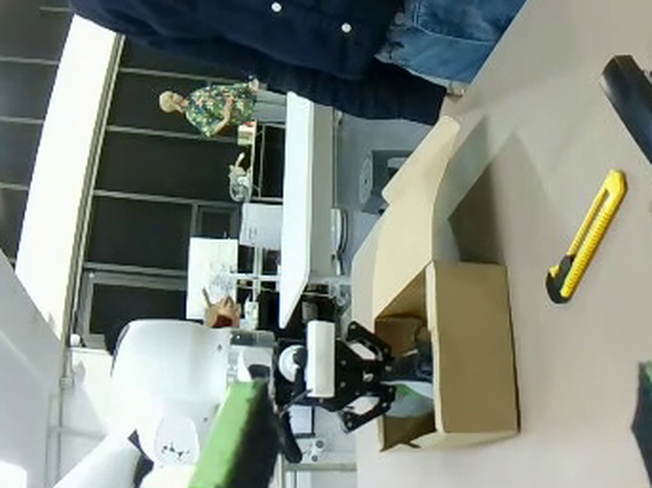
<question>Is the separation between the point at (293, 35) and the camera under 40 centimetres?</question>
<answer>No.</answer>
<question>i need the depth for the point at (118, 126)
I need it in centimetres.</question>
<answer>Roughly 709.3 centimetres.</answer>
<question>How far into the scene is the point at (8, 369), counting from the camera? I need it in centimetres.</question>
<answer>Roughly 446.4 centimetres.</answer>
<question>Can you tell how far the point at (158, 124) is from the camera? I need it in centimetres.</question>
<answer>Roughly 717.3 centimetres.</answer>
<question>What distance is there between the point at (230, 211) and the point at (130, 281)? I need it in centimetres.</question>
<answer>Roughly 125.1 centimetres.</answer>
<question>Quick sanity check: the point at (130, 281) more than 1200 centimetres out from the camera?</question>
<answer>No.</answer>
